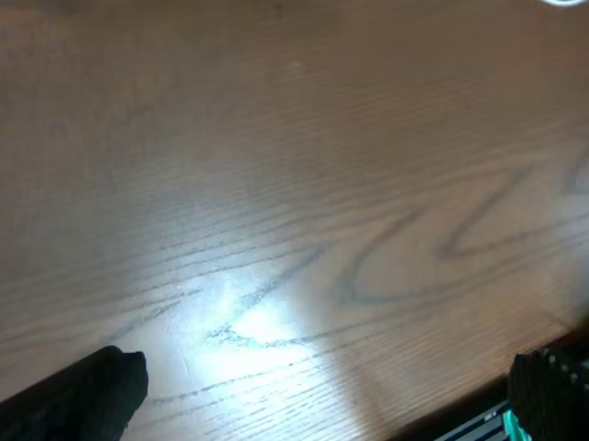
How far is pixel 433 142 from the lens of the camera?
0.32 meters

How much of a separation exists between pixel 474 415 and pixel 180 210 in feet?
1.07

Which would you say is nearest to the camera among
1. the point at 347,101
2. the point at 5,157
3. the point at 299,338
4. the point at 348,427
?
the point at 5,157

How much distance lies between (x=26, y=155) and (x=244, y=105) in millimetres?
127

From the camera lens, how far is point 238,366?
0.32m

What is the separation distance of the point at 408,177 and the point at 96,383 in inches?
10.80

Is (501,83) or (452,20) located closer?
(452,20)

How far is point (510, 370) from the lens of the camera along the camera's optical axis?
0.40 meters

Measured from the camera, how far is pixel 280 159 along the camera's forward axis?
11.40 inches

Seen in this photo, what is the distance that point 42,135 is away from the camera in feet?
0.81

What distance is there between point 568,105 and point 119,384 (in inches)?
15.87

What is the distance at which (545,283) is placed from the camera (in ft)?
1.28

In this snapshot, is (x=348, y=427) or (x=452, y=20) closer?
(x=452, y=20)

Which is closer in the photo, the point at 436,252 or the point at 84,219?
the point at 84,219

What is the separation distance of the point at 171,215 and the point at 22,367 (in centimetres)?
13.1

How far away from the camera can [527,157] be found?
34.9 cm

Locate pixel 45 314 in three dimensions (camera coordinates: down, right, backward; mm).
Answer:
(58, -152, -270)

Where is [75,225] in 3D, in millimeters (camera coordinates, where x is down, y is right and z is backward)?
(3, -131, -264)

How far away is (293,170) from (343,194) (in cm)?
4.3

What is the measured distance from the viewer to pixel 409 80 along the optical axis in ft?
0.99

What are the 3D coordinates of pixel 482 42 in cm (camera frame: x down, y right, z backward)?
(-13.8, 14.5, -31.2)

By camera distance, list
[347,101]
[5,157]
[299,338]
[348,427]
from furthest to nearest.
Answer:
[348,427] > [299,338] > [347,101] > [5,157]

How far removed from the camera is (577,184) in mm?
373
